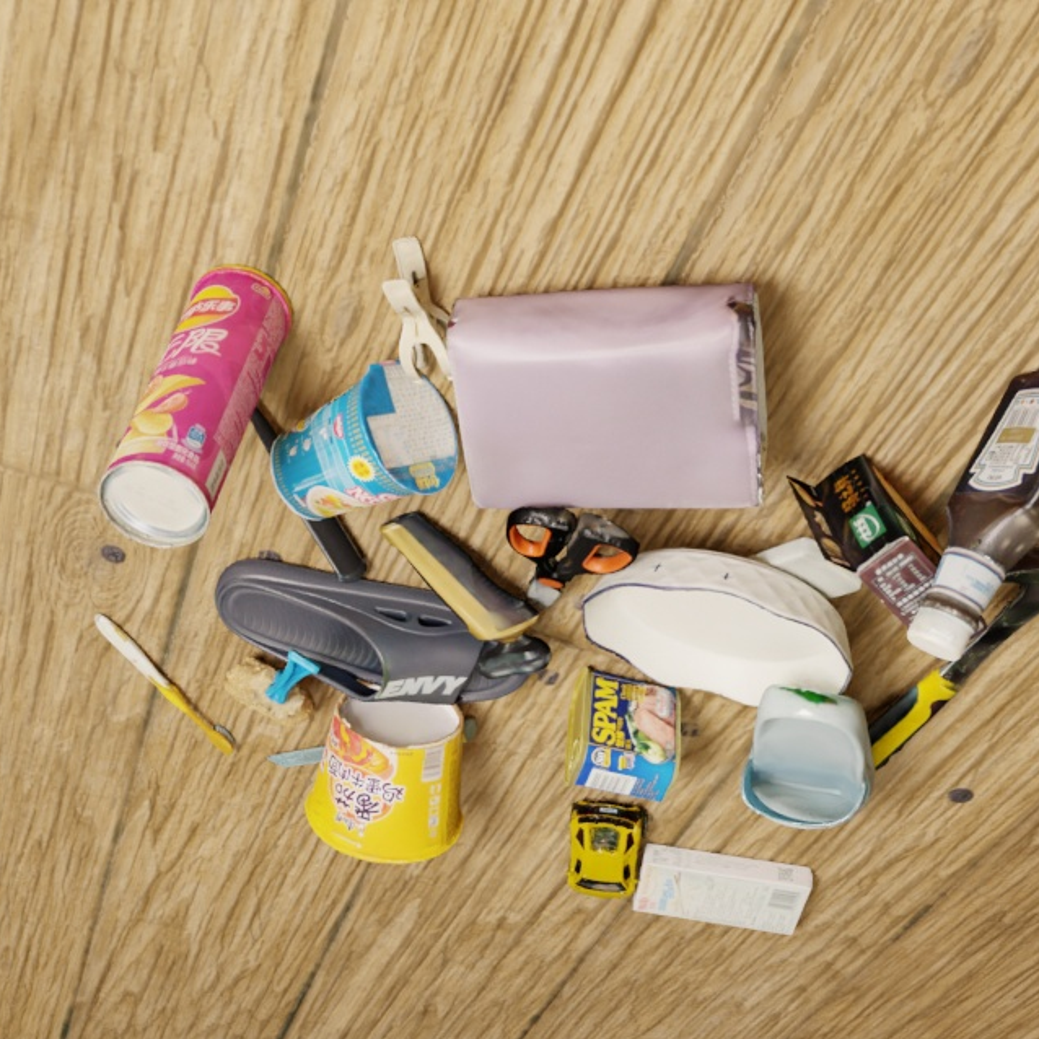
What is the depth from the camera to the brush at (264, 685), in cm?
120.2
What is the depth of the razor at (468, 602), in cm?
115.4
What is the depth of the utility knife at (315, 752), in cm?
135.3
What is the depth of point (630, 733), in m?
1.197
